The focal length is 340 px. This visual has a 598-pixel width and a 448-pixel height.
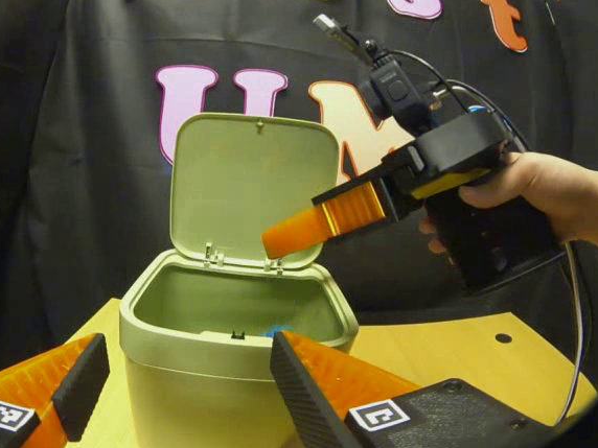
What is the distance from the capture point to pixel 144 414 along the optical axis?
254 mm

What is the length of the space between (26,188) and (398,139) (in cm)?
95.2

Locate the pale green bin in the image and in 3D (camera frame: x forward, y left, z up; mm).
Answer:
(199, 409), at (252, 73, -200)

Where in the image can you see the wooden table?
(465, 352)

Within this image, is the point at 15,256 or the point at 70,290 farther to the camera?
the point at 70,290

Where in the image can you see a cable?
[580, 331]

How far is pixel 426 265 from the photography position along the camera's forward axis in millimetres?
882

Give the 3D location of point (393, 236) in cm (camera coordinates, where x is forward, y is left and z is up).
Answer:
(82.9, -24.7, -4.2)

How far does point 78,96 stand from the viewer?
0.62 metres

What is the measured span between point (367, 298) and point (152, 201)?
0.65 m

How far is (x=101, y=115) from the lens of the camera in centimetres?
64.9

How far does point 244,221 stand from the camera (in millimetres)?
377

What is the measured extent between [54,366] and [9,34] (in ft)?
2.52

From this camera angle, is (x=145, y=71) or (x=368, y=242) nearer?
(x=145, y=71)

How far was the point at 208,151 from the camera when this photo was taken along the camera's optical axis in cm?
33.8

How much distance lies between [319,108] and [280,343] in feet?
2.25

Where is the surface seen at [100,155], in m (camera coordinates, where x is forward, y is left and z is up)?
(0.680, 0.478, 0.186)

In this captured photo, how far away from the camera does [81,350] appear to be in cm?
10.7

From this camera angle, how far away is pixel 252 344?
0.763 ft
